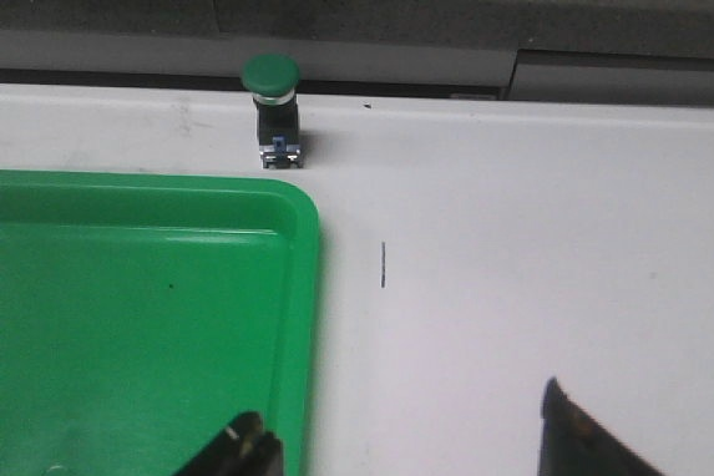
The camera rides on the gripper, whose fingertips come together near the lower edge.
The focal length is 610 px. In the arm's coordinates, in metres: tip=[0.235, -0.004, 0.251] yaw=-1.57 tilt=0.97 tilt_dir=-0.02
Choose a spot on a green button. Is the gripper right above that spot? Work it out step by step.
Green button: pixel (269, 75)
Spot straight below the gripper: below the image
Offset right in the image ≈ -0.082 m
Offset up in the image ≈ 0.305 m
Image right, in the arm's axes = (cos(yaw), sin(yaw)) = (cos(-1.57), sin(-1.57)) = (0.001, -1.000)
Image up, in the arm's axes = (-sin(yaw), cos(yaw)) = (1.000, 0.001)
Move = offset right · image right + offset up · image up = -0.082 · (0.001, -1.000) + 0.305 · (1.000, 0.001) = (0.305, 0.082) m
Target = tip + move = (0.235, -0.004) + (0.305, 0.082) = (0.540, 0.078) m
Length of the move = √(0.305² + 0.082²) = 0.316 m
Lined up (within 0.02 m)? 0.316 ≥ 0.02, so no
